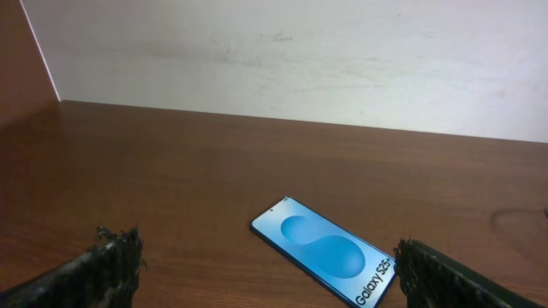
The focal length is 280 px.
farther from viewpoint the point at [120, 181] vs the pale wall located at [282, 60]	The pale wall located at [282, 60]
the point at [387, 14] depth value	0.506 m
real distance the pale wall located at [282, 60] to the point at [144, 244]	0.423 m
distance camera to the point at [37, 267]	0.276 m
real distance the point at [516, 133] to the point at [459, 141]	0.131 m
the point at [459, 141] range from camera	0.586 m
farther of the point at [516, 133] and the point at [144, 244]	The point at [516, 133]
